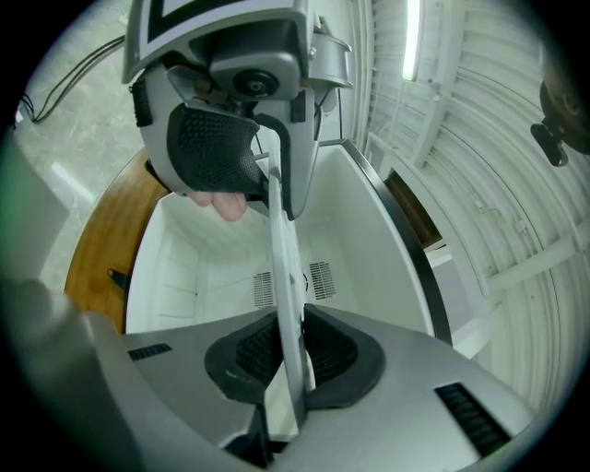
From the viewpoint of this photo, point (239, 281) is 0.341m away.
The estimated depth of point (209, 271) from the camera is 0.364m.
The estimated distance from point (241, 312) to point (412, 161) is 2.319m.
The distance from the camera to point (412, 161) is 1.418m.
